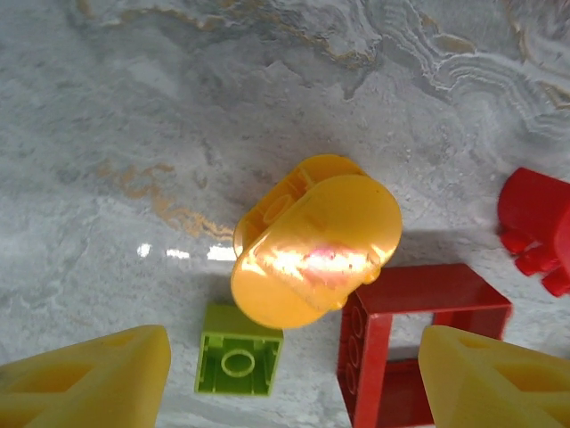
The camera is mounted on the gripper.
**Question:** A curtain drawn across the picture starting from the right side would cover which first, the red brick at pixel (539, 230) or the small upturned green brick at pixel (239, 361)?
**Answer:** The red brick

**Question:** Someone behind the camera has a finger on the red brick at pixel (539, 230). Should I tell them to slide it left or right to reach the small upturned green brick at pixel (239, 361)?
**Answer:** Left

